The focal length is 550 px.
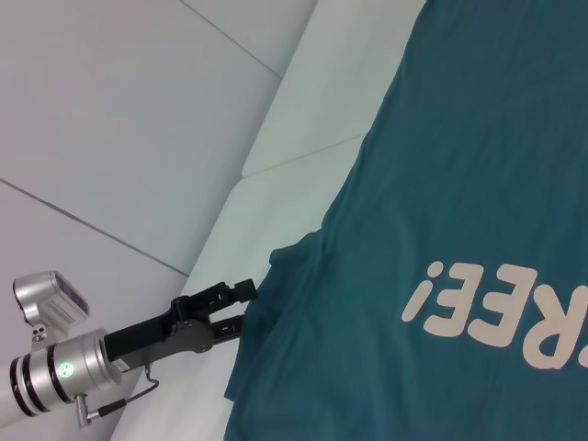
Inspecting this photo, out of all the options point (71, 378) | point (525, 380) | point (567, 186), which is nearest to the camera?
point (525, 380)

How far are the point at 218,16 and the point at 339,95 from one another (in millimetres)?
311

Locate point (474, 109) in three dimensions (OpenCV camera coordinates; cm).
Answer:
(14.8, -9.6, 47.5)

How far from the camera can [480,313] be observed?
1.185ft

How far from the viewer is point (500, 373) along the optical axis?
0.328 meters

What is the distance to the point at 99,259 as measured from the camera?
0.827 m

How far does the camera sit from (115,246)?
0.838 meters

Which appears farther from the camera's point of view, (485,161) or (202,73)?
(202,73)

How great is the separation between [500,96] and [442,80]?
95 millimetres

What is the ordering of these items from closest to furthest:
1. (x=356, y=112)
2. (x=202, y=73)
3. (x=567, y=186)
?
1. (x=567, y=186)
2. (x=356, y=112)
3. (x=202, y=73)

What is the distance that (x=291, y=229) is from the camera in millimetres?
649

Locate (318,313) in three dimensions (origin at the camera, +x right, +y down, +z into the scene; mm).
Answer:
(17, 83, 508)

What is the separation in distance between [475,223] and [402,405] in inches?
5.46

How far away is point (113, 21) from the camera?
2.695ft

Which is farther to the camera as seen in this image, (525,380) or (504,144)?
(504,144)

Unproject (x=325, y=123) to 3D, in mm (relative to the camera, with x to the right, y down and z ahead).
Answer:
(34, -129, 722)

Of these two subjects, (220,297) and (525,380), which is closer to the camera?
(525,380)

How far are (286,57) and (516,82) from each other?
1.982ft

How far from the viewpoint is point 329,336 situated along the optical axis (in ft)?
1.564

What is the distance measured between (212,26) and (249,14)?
0.076 metres

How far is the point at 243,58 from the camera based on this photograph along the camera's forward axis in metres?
0.940

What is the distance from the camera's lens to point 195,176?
2.931ft

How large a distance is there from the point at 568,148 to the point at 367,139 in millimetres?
253
